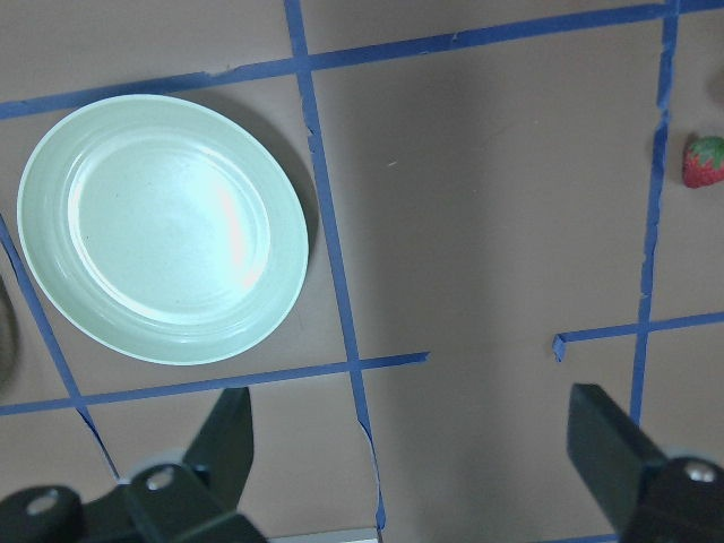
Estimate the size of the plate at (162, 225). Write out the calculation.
Actual size ≈ 19.5 cm
Edge pixels: (38, 147), (287, 313)
Size in the image = √((287 - 38)² + (313 - 147)²) = 299 px
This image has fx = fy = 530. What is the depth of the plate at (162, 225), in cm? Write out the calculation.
Distance = focal length × actual size / size in the image = 530 × 19.5 / 299 = 34.6 cm
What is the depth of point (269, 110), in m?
0.353
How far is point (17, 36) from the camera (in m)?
0.331
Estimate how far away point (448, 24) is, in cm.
33.4
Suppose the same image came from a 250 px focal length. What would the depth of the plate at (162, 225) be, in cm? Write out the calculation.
Distance = focal length × actual size / size in the image = 250 × 19.5 / 299 = 16.3 cm
